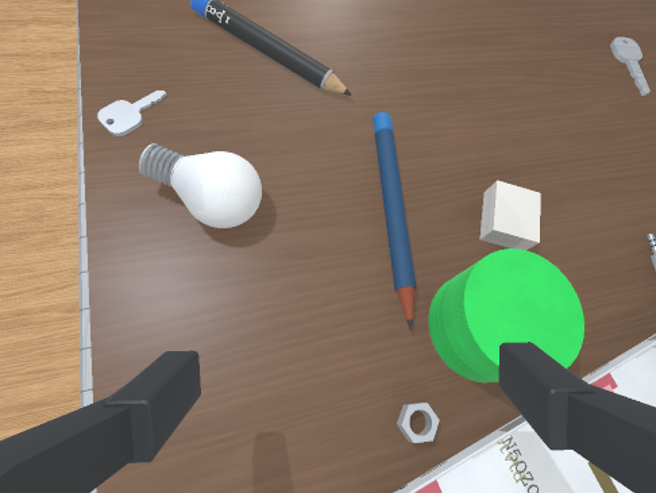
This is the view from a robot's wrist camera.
the block located at (510, 216) ↔ the nut located at (429, 423) distance (metres): 0.118
nearer the camera, the cylinder located at (505, 314) or the marker located at (394, 215): cylinder
range to the block located at (510, 216) (metres): 0.222
measured depth of the surface at (336, 453) (metres): 0.186
depth of the bulb located at (207, 184) (metres): 0.184
the surface at (428, 200)/the surface at (255, 385) farther from lens: surface at (428, 200)
